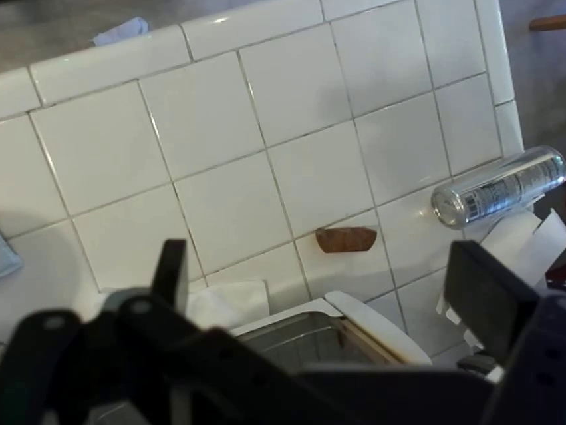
**Question:** Which of point (253, 346) and point (360, 152) is the camera farther from?
**Answer:** Point (360, 152).

**Question:** depth of the silver can located at (500, 185)
Give it in m.
**Answer:** 0.597 metres.

**Question:** farther from camera: point (268, 415) or the small brown faceted block located at (346, 239)?
**Answer:** The small brown faceted block located at (346, 239).

**Question:** is point (18, 363) nearer to camera compared to point (192, 209)
**Answer:** Yes.

**Question:** camera to point (353, 227) longer than camera to point (82, 219)?
**Answer:** Yes.

